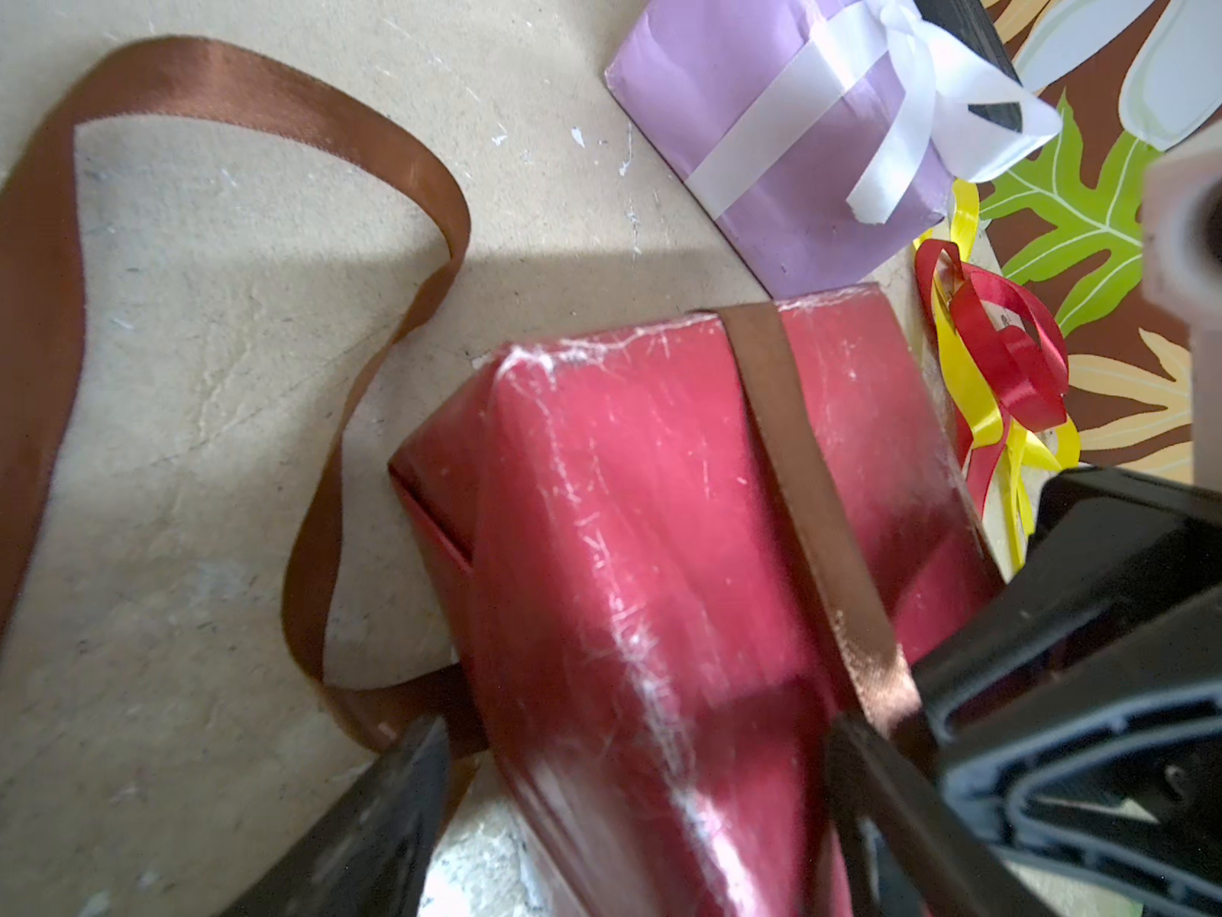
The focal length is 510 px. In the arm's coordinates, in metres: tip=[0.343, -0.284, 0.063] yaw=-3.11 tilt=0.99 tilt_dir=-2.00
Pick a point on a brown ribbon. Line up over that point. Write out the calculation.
Brown ribbon: at (801, 491)
Going straight down, the gripper lands at: (643, 744)
Offset right in the picture ≈ 0.020 m
Offset up in the picture ≈ 0.042 m
Picture right, in the arm's axes = (cos(yaw), sin(yaw)) = (cos(-3.11), sin(-3.11)) = (-1.000, -0.032)
Picture up, in the arm's axes = (-sin(yaw), cos(yaw)) = (0.032, -1.000)
Move = offset right · picture right + offset up · picture up = 0.020 · (-1.000, -0.032) + 0.042 · (0.032, -1.000) = (-0.019, -0.043) m
Target = tip + move = (0.343, -0.284) + (-0.019, -0.043) = (0.324, -0.327) m
Distance to move = √((-0.019)² + (-0.043)²) = 0.047 m
Lined up to begin with (within 0.02 m)? 0.047 ≥ 0.02, so no
